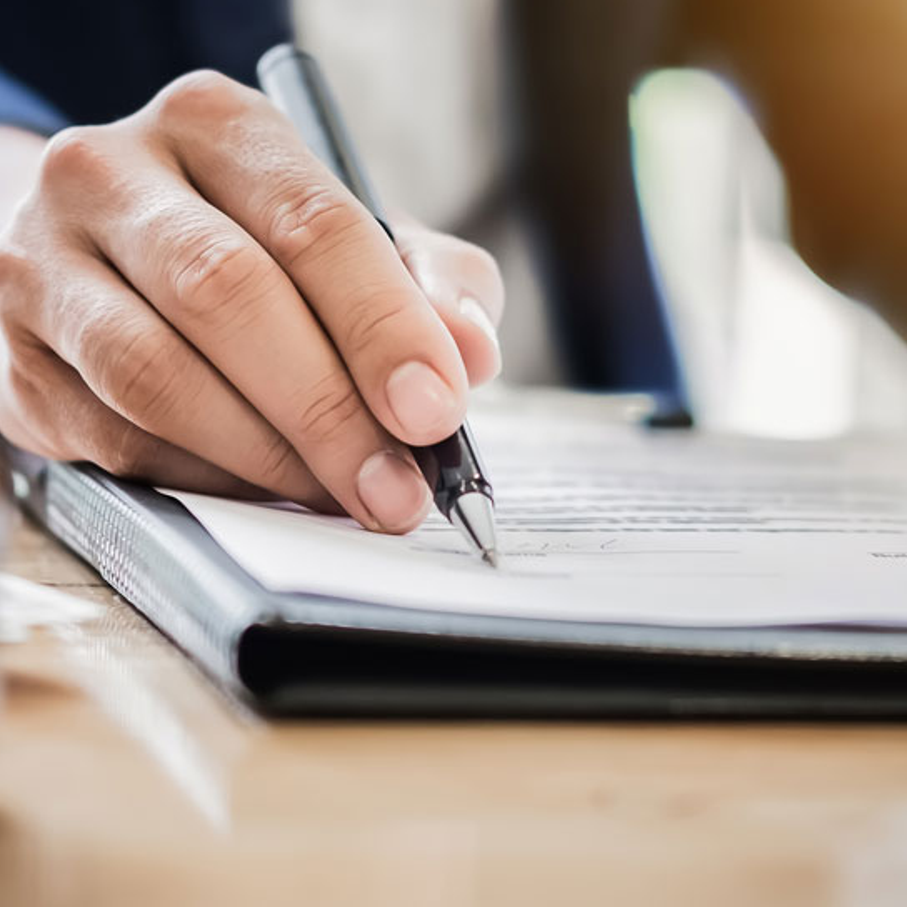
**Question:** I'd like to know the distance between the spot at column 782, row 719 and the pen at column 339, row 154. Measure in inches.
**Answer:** 6.7 in

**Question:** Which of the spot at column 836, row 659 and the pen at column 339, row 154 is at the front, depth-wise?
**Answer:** the spot at column 836, row 659

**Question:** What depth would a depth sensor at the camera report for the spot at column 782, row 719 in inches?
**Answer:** 10.9 in

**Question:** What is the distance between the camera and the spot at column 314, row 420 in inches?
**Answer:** 12.9 in

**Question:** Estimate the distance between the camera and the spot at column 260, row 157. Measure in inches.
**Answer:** 14.1 in

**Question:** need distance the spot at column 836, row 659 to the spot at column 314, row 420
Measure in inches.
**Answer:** 4.2 in

